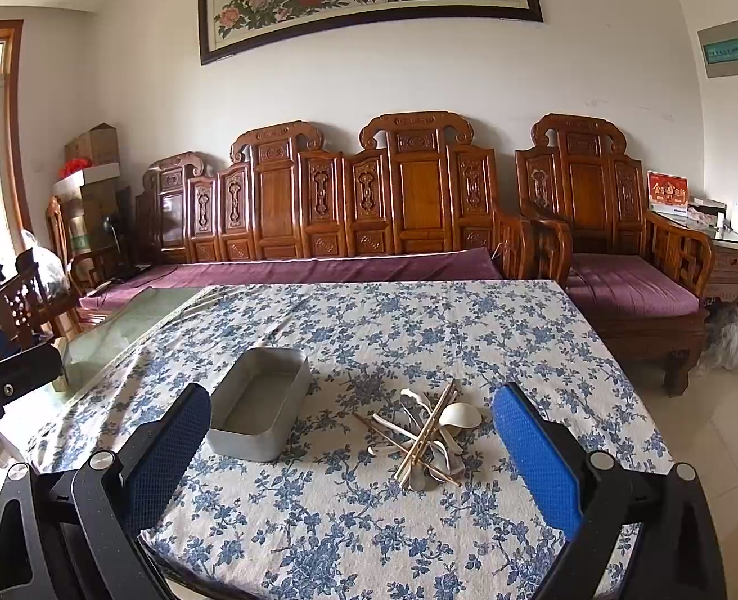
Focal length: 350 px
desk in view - yes
